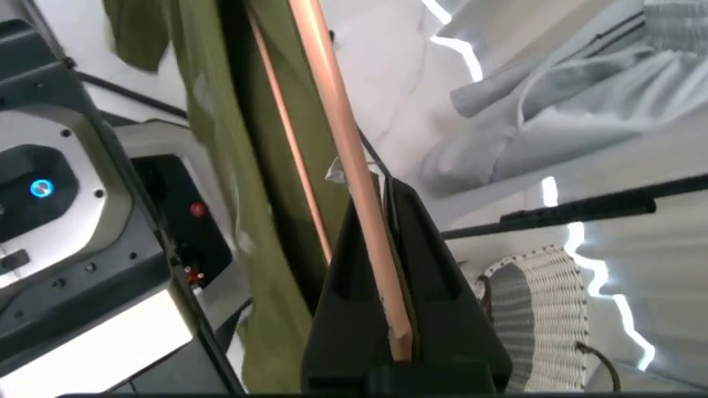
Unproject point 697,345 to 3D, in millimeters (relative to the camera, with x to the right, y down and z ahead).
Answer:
(1245, 532, 1263)

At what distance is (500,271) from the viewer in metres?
1.01

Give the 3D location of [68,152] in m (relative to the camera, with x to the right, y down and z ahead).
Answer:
(-0.245, -0.040, 0.302)

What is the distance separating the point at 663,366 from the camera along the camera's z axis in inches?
55.14

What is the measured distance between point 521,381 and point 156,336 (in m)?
0.91

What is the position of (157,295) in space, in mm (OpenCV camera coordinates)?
(-164, 82, 296)

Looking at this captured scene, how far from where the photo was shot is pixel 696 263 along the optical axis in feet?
3.60

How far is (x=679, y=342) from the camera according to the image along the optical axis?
1.31 metres

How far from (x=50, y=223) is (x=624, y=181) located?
142.1cm

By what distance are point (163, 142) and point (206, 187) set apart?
132 mm

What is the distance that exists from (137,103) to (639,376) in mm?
1960

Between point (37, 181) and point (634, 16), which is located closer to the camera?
point (37, 181)

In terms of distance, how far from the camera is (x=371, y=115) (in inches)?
48.70

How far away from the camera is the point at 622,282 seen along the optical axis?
1363 mm

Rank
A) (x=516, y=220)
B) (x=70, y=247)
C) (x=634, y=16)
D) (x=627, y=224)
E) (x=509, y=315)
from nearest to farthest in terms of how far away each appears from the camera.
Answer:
1. (x=70, y=247)
2. (x=634, y=16)
3. (x=516, y=220)
4. (x=509, y=315)
5. (x=627, y=224)

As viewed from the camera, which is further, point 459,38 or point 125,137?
point 459,38

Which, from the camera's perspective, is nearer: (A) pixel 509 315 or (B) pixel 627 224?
(A) pixel 509 315

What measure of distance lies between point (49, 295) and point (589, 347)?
0.95m

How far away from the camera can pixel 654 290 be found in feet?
4.17

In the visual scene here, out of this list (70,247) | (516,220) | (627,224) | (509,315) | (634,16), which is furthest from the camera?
(627,224)

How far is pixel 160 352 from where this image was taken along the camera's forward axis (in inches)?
11.42

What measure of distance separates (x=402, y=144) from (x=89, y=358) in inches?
43.23

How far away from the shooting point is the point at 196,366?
0.30 meters
